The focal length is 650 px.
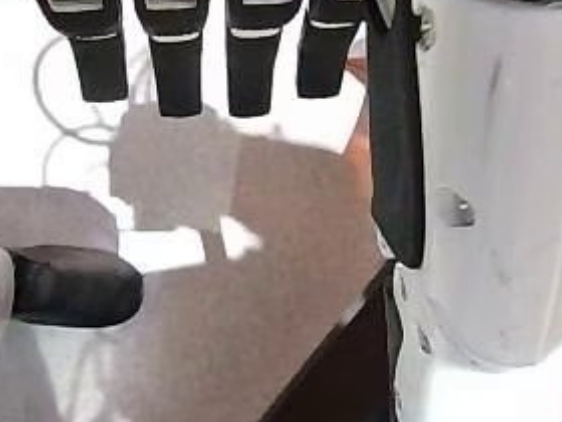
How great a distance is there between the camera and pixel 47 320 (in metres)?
0.483

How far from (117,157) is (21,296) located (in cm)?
14.1

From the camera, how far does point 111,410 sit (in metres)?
0.522

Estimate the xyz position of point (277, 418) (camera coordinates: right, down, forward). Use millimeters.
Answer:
(-4, 140, 455)

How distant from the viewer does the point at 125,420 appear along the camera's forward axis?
0.525 meters

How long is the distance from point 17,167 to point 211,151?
0.540ft

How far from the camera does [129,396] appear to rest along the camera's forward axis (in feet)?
1.731

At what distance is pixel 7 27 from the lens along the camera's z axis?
0.514m

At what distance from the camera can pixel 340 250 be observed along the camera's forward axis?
0.592 m

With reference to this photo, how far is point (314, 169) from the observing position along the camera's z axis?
59.2cm

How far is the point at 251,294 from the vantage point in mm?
565

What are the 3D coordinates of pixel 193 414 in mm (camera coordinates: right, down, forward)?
(-73, 166, 541)

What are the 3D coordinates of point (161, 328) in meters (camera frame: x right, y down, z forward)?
(-0.100, 0.097, 0.540)

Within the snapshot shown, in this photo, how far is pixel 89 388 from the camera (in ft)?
1.702
